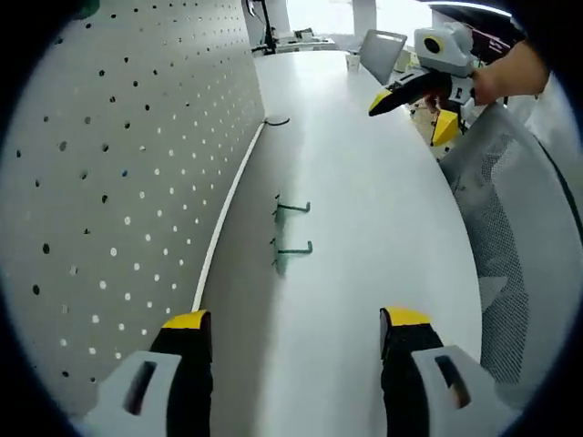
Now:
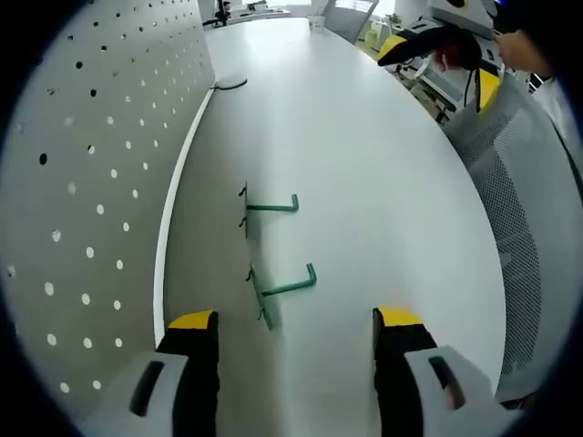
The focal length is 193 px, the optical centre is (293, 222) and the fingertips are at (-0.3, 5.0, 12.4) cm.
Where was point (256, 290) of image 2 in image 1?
[275, 249]
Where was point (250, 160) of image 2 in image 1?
[285, 178]
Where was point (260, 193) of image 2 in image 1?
[287, 199]
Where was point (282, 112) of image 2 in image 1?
[315, 144]
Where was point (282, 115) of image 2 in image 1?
[314, 146]
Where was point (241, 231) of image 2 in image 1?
[273, 218]
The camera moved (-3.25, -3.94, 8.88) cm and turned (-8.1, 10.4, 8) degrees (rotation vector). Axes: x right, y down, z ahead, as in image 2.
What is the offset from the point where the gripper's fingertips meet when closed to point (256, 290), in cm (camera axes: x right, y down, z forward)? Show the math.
Same point in image 1: (275, 249)
Lens distortion: too large to triangulate
Estimated depth: about 12.5 cm
Right of the camera: about -2.5 cm
Down from the camera: about 4.7 cm
From the fingertips = (right, down, depth) - fingertips = (-2.5, 4.7, 12.5) - (-0.3, 5.0, 12.4) = (-2.2, -0.3, 0.1) cm
Would the fingertips close on that exact spot? maybe
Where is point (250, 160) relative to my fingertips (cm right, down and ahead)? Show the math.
Same point in image 1: (285, 178)
Lens distortion: too large to triangulate
Estimated depth: about 17.4 cm
Right of the camera: about -4.1 cm
Down from the camera: about -5.9 cm
From the fingertips = (right, down, depth) - fingertips = (-4.1, -5.9, 17.4) - (-0.3, 5.0, 12.4) = (-3.8, -10.9, 5.0) cm
Would the fingertips close on that exact spot? no
